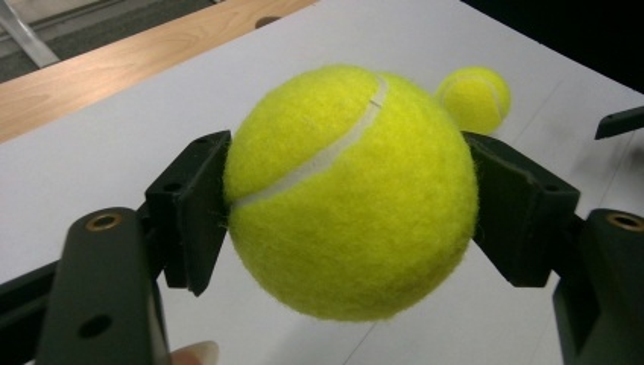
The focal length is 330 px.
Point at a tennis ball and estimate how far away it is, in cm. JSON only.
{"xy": [350, 178], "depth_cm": 7.3}
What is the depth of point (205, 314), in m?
0.211
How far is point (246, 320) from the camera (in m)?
0.212
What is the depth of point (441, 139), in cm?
8.0
